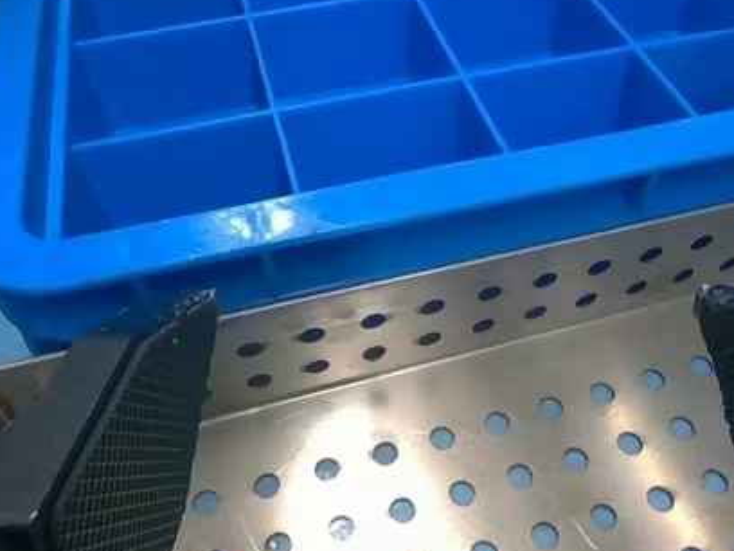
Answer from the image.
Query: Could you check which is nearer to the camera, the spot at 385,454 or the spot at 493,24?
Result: the spot at 385,454
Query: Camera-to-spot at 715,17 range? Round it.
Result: ~26 cm
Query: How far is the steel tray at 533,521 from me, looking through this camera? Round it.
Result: ~17 cm
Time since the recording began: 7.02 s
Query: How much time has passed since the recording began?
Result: 7.02 s
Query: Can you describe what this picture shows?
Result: Two dark, textured gripper fingers are open above a perforated metal tray, next to a blue plastic container divided into empty compartments.
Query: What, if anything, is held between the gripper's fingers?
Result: Nothing is held between the gripper's fingers.
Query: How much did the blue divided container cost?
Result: The photo doesn't show its price, so I can't tell.
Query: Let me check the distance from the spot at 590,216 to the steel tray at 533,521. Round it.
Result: ~7 cm
